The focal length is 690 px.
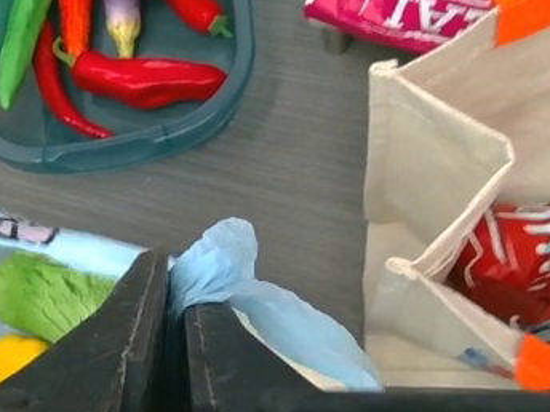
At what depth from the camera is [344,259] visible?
551 millimetres

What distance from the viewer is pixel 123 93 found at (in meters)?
0.602

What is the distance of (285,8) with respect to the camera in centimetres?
64.9

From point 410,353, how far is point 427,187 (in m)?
0.162

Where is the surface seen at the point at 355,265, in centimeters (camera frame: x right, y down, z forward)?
(6.0, 4.6, 54.7)

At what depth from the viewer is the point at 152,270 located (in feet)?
0.435

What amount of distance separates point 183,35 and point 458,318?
1.443ft

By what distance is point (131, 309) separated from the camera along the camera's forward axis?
0.111 metres

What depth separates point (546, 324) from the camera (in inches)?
15.95

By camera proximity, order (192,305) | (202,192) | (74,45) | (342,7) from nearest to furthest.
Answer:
1. (192,305)
2. (342,7)
3. (202,192)
4. (74,45)

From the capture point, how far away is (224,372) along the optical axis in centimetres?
8.6

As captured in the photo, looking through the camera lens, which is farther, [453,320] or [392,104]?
[392,104]

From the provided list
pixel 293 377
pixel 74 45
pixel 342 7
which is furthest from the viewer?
pixel 74 45

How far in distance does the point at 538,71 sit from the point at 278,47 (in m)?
0.297

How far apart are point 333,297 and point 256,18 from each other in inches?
10.87

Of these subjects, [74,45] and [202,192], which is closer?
[202,192]

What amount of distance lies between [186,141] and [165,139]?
16 mm

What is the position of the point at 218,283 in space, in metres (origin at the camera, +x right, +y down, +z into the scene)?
(-0.011, 0.015, 0.131)

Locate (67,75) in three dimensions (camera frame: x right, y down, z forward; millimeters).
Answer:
(-202, -127, 650)

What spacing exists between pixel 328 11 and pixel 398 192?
0.575 ft

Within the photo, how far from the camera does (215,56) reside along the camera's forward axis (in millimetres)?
633

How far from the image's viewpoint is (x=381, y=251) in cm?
53.1
